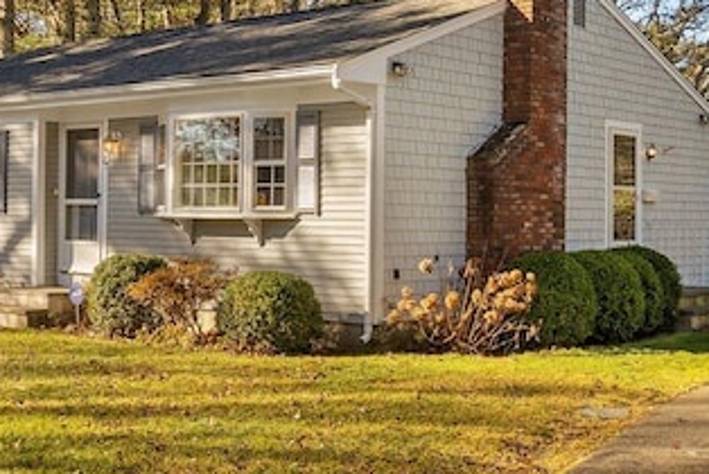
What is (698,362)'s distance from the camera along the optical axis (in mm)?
9773

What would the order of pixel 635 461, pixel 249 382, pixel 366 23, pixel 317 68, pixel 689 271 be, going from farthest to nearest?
pixel 689 271 → pixel 366 23 → pixel 317 68 → pixel 249 382 → pixel 635 461

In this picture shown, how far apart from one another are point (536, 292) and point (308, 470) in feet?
18.2

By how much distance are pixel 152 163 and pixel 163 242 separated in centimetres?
98

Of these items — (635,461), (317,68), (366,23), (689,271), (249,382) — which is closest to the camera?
(635,461)

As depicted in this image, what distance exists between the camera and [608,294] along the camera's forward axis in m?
11.2

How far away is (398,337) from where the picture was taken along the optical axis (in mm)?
10567

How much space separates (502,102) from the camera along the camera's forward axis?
1186cm

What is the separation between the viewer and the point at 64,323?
1299 centimetres

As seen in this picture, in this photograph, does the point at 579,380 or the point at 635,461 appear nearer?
the point at 635,461

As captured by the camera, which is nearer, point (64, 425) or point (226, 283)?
point (64, 425)

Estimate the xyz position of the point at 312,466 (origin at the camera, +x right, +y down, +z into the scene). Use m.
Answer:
(-0.23, 1.30, 5.69)

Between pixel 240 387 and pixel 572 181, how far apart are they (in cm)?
595

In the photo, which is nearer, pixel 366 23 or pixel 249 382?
pixel 249 382

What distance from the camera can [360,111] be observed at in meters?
10.5

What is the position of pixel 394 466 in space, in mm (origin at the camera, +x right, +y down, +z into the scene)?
(233, 1318, 5720)

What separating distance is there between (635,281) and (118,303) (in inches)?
237

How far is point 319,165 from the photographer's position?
1084 centimetres

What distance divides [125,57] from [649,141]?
7.79m

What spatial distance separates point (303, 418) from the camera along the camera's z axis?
6.93 meters

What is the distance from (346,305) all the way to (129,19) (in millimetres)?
21233

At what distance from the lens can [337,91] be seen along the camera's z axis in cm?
1043

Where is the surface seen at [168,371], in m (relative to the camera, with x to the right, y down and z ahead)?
(-1.65, 1.20, 9.08)
